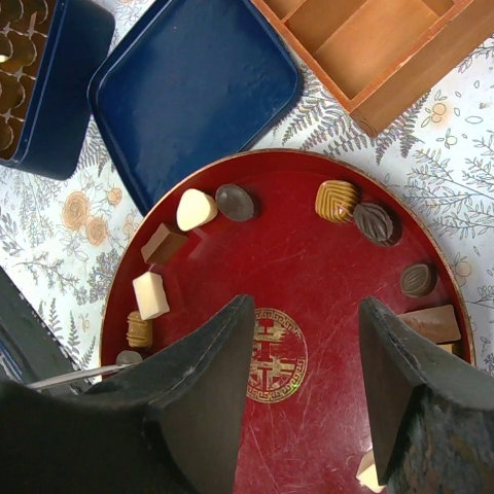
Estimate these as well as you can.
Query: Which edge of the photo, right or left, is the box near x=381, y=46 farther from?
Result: left
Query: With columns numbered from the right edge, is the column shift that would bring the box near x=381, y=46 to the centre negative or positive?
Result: positive
